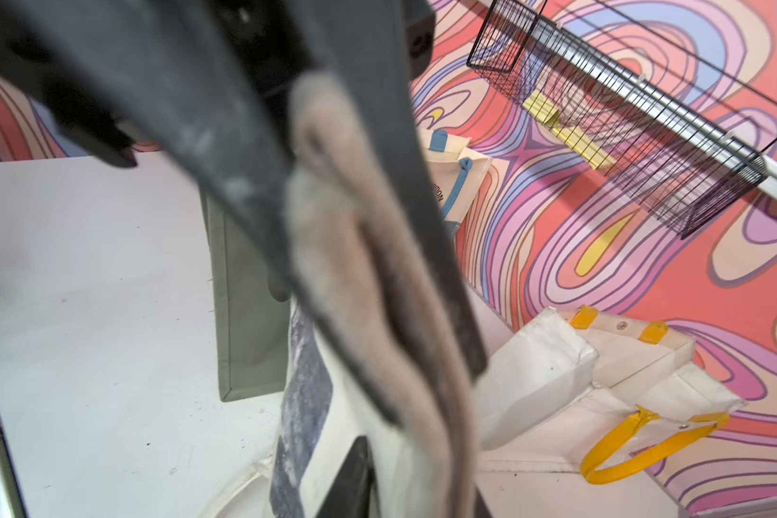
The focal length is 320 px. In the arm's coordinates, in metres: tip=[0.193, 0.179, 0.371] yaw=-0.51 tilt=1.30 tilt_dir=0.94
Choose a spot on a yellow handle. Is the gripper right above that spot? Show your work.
Yellow handle: pixel (610, 444)
Going straight down, the gripper lands: below the image
Gap right in the image: about 0.370 m
Gap up in the image: about 0.125 m
Image right, in the arm's axes = (cos(yaw), sin(yaw)) = (cos(-0.51), sin(-0.51)) = (0.873, -0.488)
Image up, in the arm's axes = (-sin(yaw), cos(yaw)) = (0.488, 0.873)
Move = gap right * image right + gap up * image up = 0.370 * (0.873, -0.488) + 0.125 * (0.488, 0.873) = (0.384, -0.071) m
Goal = tip + move = (0.193, 0.179) + (0.384, -0.071) = (0.577, 0.108) m
Distance to move = sqrt(0.384^2 + (-0.071)^2) = 0.391 m
Lined up (within 0.02 m)? 0.391 >= 0.02, so no
